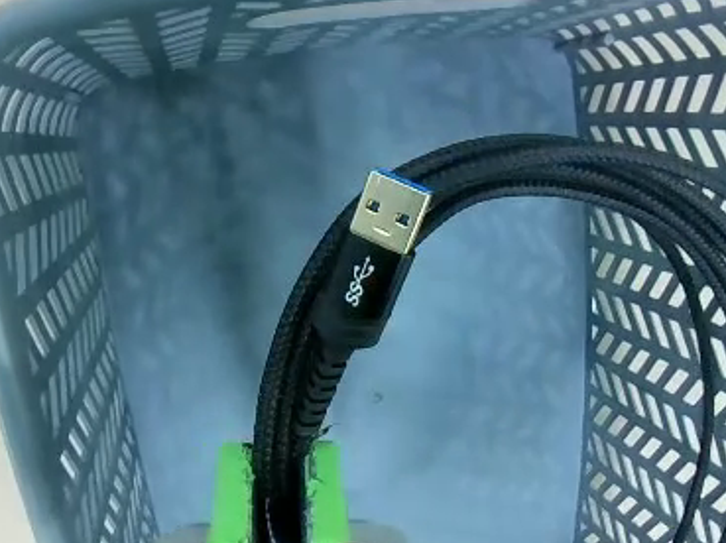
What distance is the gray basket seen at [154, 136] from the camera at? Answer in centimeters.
~25.5 centimeters
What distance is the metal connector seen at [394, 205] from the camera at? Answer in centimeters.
~12.6 centimeters
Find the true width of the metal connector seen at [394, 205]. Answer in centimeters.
~1.1 centimeters
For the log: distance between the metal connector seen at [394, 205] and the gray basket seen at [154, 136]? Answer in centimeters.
~15.0 centimeters
